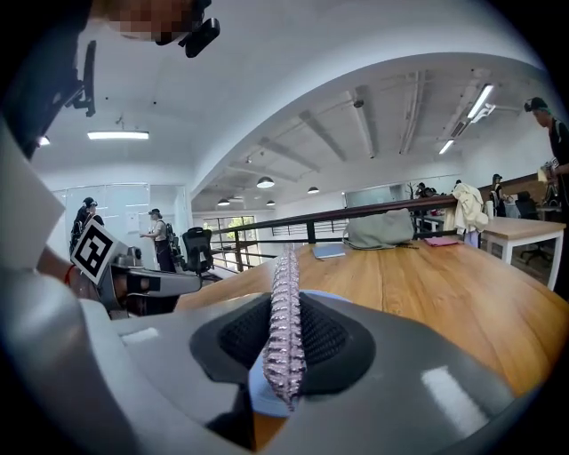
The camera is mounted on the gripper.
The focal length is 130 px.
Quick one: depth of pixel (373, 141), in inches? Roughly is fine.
140 in.
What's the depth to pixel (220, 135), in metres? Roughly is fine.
1.94 m.
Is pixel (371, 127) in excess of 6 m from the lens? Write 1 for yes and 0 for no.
0
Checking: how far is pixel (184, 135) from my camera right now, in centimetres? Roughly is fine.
255 cm.
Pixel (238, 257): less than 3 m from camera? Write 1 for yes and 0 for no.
1
